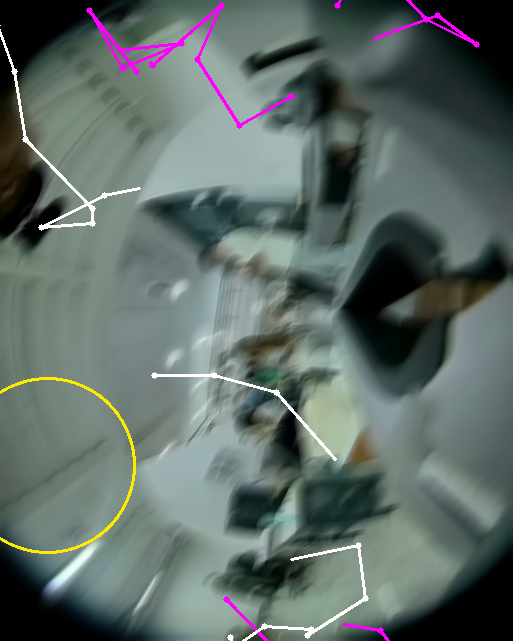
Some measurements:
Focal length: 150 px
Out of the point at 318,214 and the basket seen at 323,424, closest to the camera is the point at 318,214.
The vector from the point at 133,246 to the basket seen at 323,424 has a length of 5.3 metres.
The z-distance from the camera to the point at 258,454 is 3.3 metres.
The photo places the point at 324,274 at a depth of 1.4 metres.
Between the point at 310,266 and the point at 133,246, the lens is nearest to the point at 310,266.
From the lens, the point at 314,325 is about 3.3 metres away.
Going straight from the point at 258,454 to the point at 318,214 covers 5.1 metres.
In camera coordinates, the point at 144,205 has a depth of 2.6 metres.
